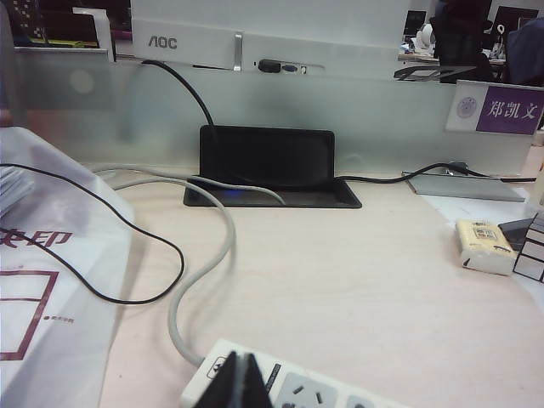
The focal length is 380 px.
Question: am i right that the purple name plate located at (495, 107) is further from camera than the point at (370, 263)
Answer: yes

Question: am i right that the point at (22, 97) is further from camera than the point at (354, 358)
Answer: yes

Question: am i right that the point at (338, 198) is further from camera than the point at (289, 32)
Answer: no

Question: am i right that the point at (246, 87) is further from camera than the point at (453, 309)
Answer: yes

